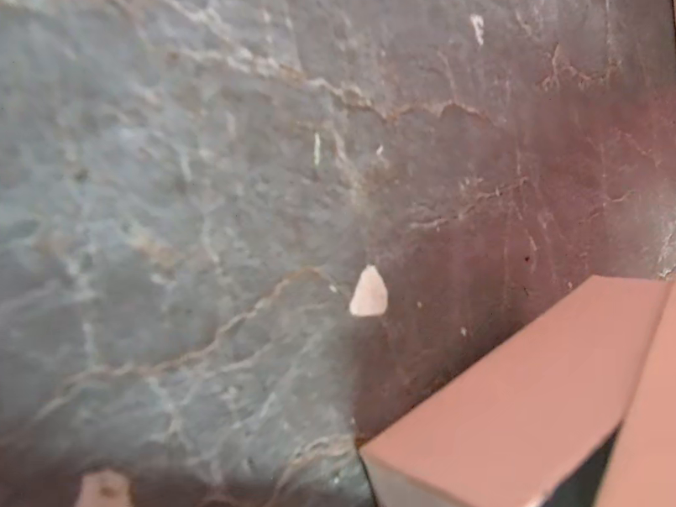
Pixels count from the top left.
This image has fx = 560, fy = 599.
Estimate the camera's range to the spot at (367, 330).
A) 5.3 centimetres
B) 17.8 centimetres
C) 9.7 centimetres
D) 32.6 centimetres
C
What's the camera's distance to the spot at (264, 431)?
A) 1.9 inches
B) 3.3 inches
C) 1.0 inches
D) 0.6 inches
B
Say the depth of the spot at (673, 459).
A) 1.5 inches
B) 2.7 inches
B
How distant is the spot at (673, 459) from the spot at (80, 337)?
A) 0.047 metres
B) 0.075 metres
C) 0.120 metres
B
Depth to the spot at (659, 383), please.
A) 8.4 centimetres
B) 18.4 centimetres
A
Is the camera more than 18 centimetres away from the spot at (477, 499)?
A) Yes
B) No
B
